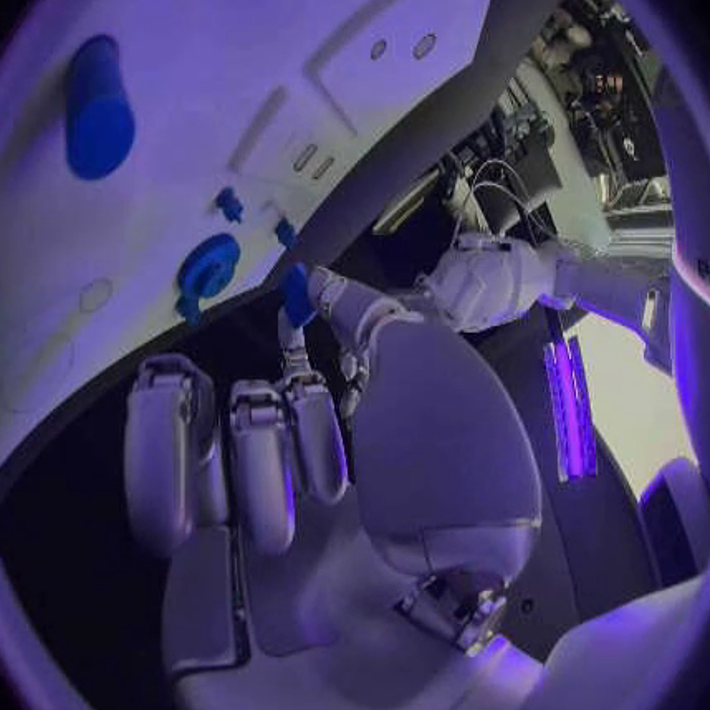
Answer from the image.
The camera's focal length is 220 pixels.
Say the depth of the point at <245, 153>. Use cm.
10 cm

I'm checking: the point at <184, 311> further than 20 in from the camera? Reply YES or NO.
NO

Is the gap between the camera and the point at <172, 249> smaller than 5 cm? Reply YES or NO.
NO

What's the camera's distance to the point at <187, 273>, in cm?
14 cm

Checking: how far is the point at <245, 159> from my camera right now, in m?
0.11 m

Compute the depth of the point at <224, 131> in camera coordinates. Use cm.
8 cm

